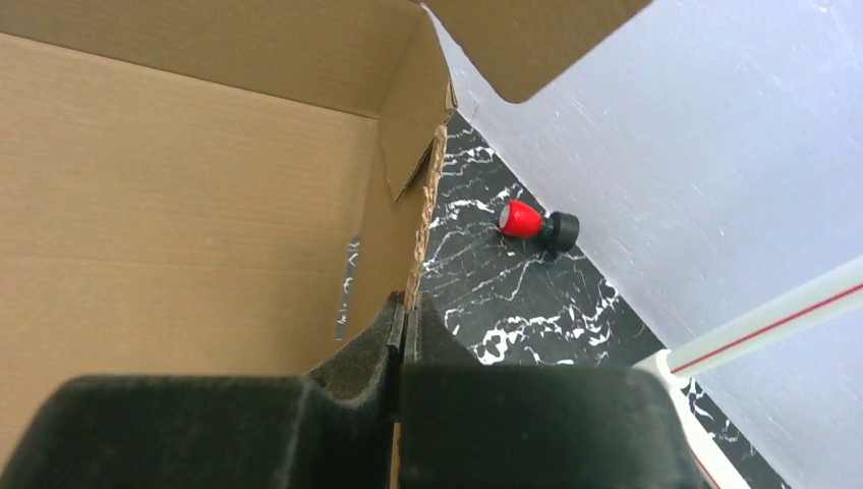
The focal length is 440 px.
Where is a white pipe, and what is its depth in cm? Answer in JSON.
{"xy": [825, 297], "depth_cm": 26.8}
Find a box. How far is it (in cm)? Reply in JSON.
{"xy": [223, 134], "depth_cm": 19.1}
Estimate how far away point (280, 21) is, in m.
0.166
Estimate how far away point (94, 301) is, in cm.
17.8
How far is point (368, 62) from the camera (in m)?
0.183
